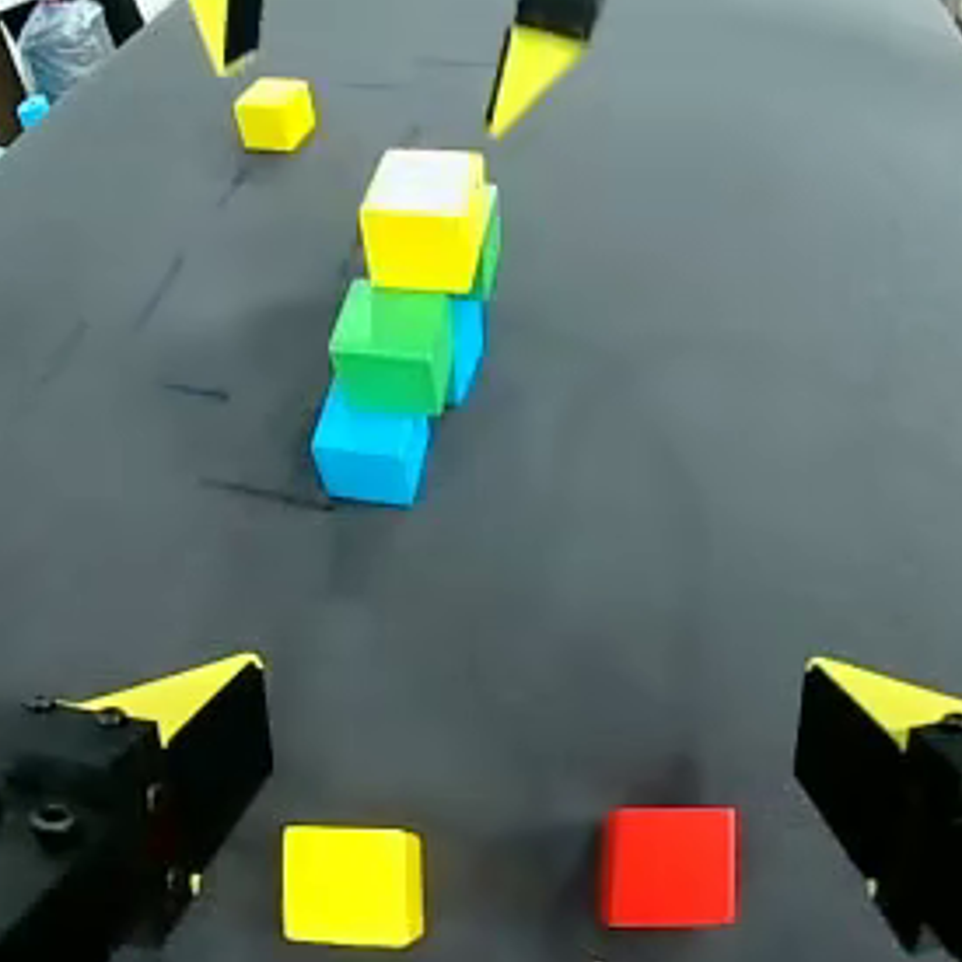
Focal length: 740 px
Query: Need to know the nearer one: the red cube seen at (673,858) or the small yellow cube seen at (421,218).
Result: the red cube
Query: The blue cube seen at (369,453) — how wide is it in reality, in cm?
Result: approx. 3.6cm
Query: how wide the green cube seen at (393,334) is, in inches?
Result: approx. 1.3in
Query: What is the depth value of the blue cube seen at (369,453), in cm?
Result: approx. 21.8cm
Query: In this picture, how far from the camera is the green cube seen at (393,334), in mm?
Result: approx. 207mm
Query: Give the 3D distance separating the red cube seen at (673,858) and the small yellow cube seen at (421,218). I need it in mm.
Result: approx. 176mm
